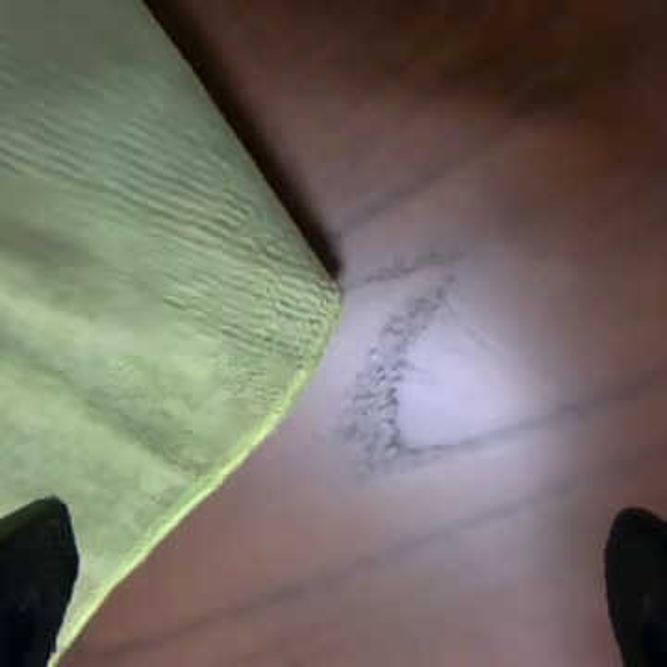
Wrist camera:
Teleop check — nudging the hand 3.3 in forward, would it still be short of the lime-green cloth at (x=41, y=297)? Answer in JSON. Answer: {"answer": false}
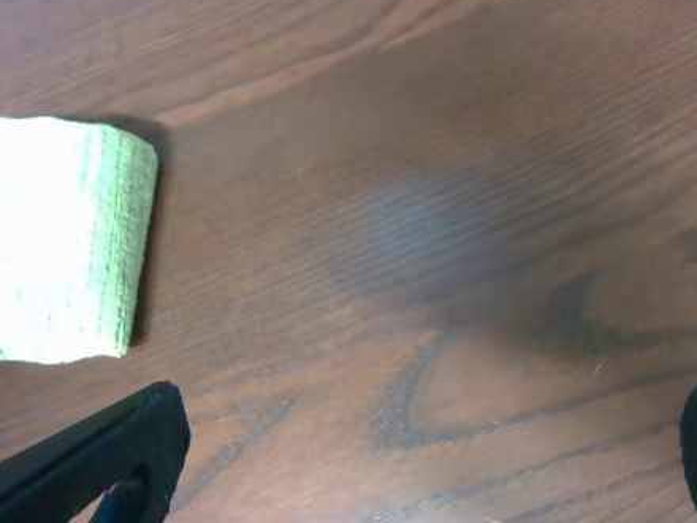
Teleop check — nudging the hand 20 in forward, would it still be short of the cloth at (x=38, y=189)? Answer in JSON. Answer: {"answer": false}
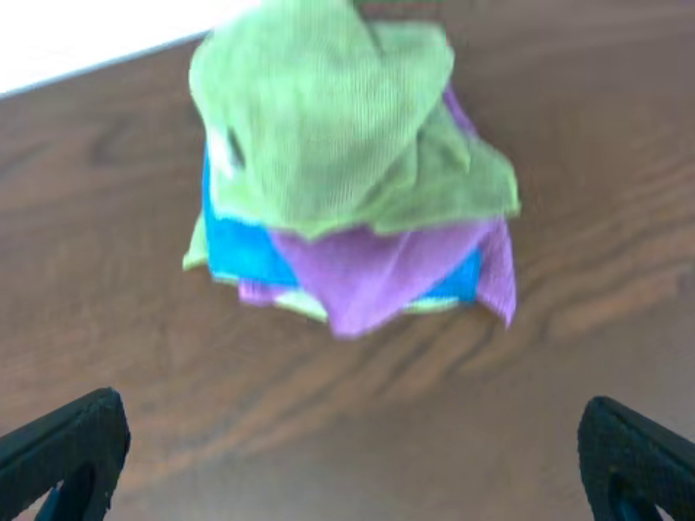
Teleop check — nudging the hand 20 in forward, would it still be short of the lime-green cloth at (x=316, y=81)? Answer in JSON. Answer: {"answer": false}
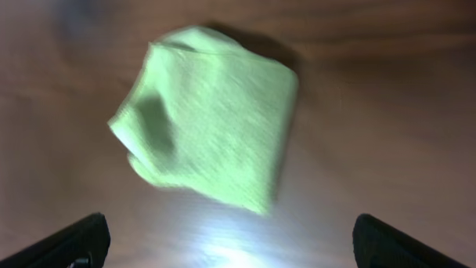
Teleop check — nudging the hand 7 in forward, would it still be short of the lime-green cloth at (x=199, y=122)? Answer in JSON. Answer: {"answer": false}
